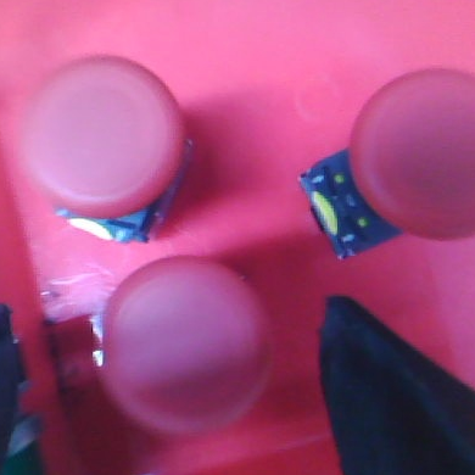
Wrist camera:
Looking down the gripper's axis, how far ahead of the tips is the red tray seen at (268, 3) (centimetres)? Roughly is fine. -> 13cm
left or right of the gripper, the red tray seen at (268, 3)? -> Right
